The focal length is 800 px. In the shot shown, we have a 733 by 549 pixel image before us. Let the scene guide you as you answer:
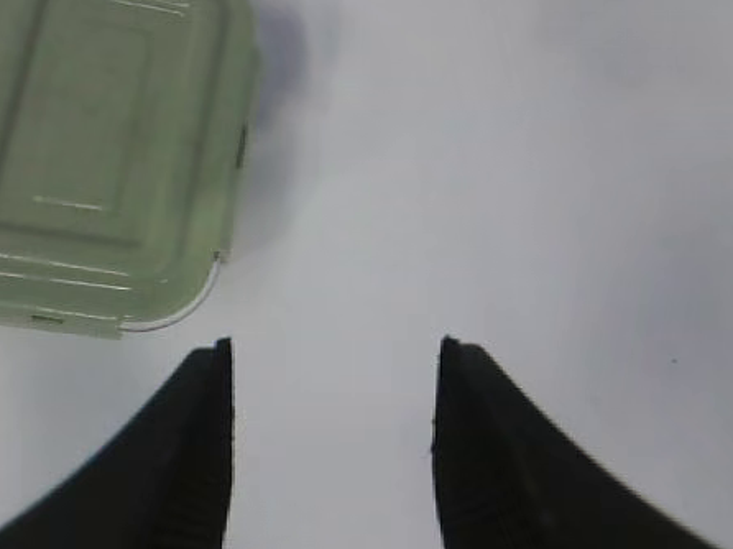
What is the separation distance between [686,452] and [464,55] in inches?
7.95

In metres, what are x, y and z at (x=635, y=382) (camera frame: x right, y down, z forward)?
(0.116, 0.046, 0.357)

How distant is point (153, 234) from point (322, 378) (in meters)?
0.099

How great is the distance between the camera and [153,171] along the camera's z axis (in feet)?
0.900

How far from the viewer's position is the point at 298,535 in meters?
0.315

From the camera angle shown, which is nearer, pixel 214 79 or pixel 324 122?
pixel 214 79

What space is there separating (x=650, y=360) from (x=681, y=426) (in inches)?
1.17

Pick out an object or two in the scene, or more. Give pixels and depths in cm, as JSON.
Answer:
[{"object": "lunch box", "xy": [82, 130], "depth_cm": 27.3}]

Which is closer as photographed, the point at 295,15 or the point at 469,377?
the point at 469,377

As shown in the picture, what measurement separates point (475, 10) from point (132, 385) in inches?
9.22

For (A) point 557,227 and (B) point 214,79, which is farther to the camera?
(A) point 557,227

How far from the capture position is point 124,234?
26.7 cm

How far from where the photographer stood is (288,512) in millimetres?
316

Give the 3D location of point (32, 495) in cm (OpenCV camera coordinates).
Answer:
(-12.3, 8.1, 29.9)

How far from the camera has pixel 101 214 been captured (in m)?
0.268

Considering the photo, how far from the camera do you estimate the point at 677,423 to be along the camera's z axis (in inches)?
14.03

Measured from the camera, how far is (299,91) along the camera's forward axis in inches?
14.10

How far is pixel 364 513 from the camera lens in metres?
0.321
